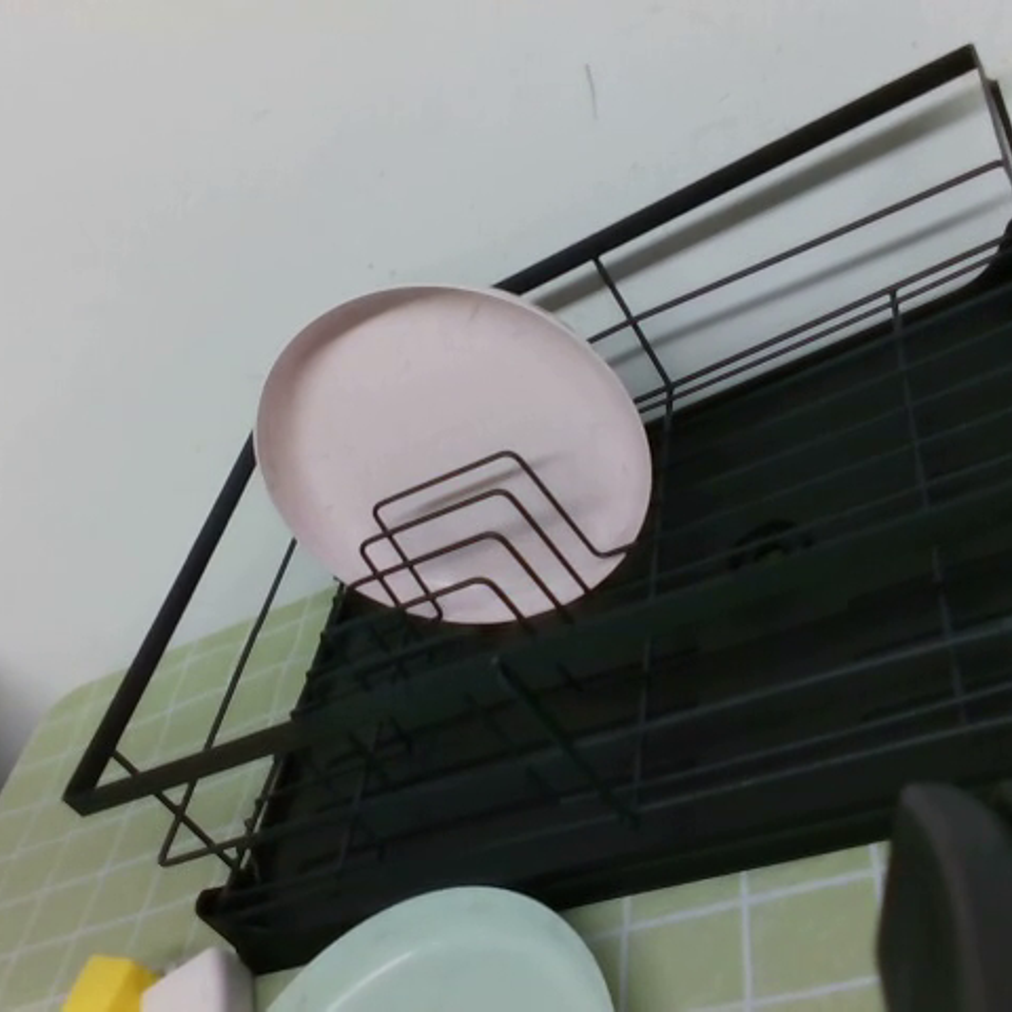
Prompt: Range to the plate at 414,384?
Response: 594 mm.

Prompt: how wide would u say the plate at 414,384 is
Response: 192 mm.

